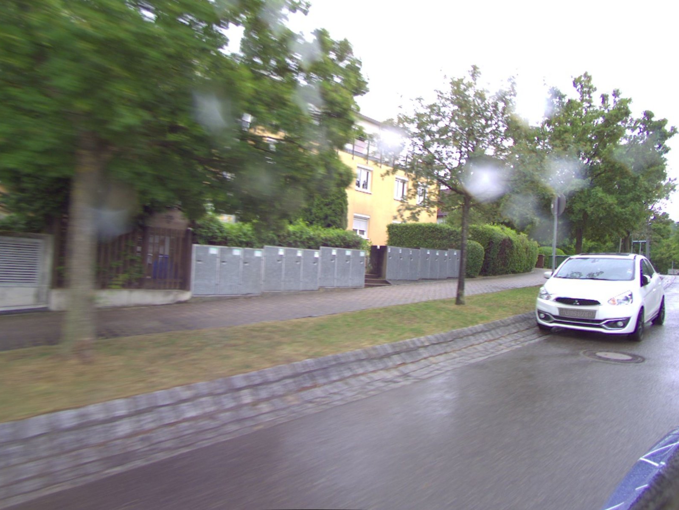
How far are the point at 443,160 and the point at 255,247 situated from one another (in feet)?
17.2

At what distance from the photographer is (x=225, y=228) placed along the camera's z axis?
10.6 m

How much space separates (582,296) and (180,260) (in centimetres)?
861

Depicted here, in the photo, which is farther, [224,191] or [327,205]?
[327,205]

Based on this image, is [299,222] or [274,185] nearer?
[274,185]

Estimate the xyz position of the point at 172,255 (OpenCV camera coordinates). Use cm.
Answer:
(-401, 2, 990)

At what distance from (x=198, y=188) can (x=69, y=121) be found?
62.7 inches

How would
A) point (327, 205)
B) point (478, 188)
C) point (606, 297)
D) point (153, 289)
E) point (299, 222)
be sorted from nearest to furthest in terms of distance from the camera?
point (606, 297)
point (153, 289)
point (478, 188)
point (299, 222)
point (327, 205)

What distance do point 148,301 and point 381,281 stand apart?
8.42 m

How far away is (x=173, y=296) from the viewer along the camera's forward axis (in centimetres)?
969

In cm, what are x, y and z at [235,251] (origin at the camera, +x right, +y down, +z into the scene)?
(-272, -9, 1086)

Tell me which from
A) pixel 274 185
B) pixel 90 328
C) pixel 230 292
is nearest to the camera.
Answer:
pixel 274 185

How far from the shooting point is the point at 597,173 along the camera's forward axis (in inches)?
547

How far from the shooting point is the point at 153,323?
7332 millimetres

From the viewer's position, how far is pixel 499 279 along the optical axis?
19.0 m

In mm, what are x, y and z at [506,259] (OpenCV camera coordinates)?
(8346, 217, 21728)

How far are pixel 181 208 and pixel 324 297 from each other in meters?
5.86

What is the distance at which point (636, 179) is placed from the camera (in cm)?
1363

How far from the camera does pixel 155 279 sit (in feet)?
31.6

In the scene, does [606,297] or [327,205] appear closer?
[606,297]

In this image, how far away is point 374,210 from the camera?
81.7 ft

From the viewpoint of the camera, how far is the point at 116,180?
4123mm

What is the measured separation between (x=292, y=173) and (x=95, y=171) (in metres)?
2.07
